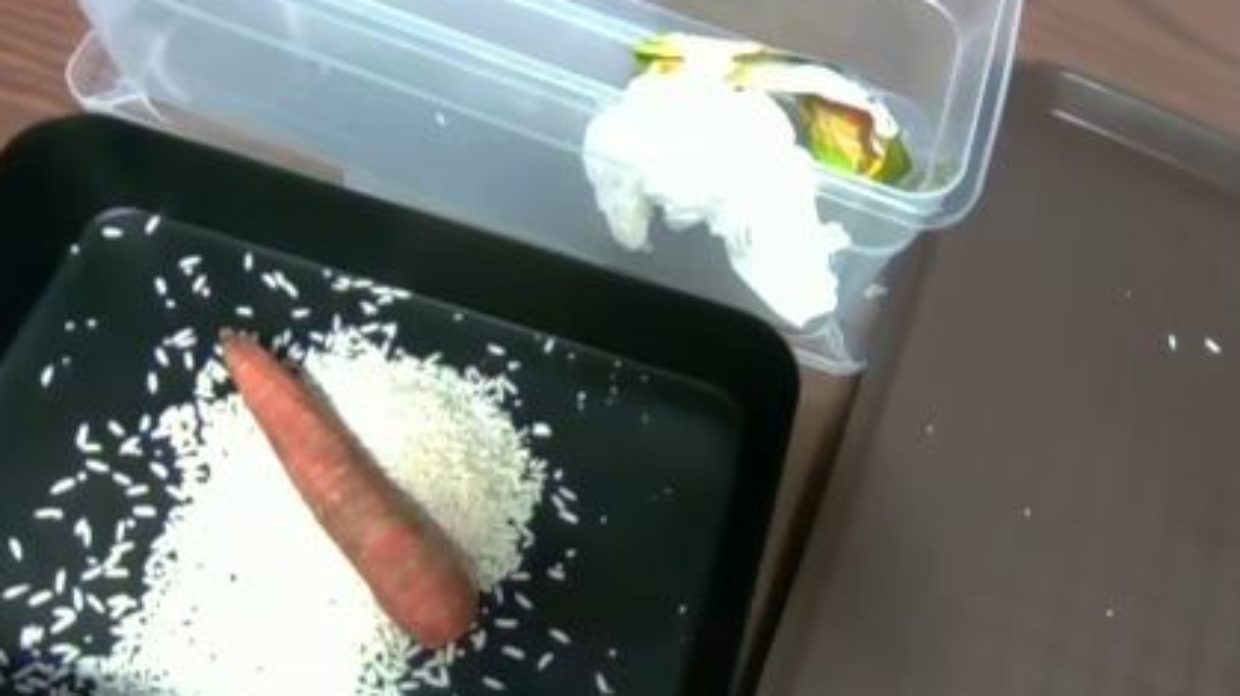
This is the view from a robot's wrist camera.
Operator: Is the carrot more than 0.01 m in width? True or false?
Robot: true
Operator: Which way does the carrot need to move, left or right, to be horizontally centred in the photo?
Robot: right
